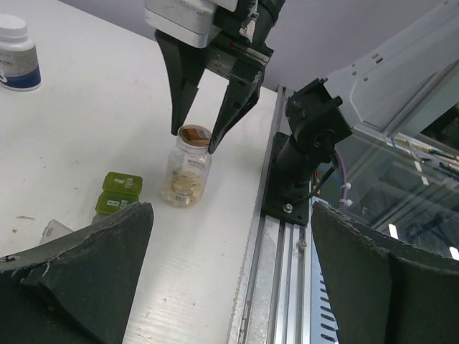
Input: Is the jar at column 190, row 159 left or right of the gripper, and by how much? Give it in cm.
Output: 4.5 left
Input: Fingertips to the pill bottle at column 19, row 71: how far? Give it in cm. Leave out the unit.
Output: 39.9
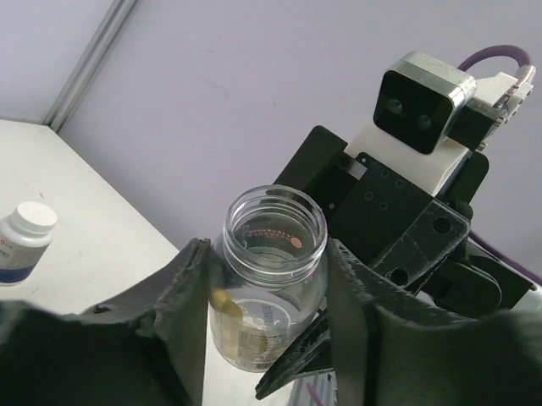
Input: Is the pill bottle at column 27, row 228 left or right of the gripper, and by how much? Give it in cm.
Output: 25.1 left
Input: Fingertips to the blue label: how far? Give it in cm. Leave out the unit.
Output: 34.9
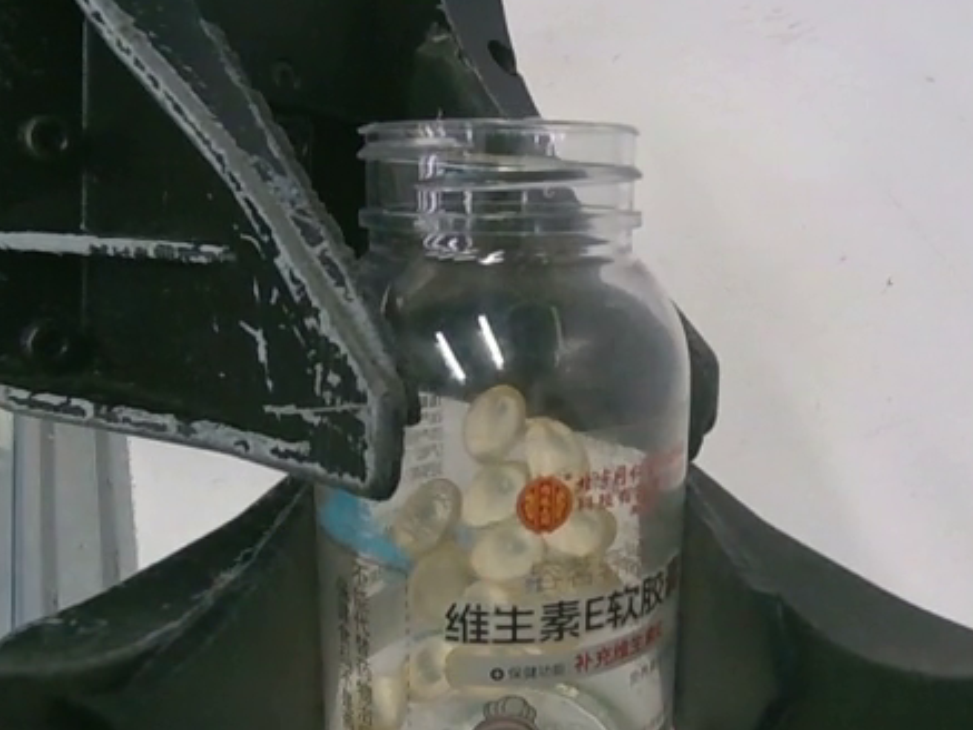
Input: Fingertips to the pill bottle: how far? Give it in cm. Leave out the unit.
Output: 5.0
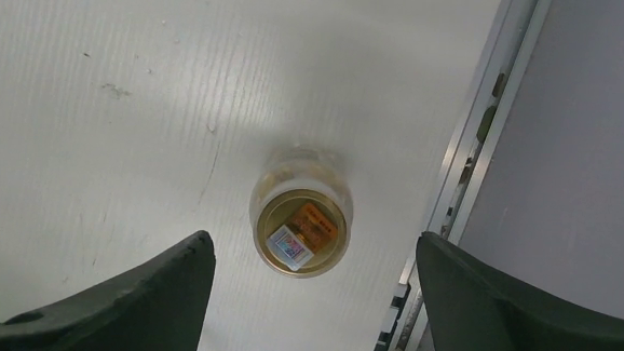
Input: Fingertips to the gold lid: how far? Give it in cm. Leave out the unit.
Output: 2.4
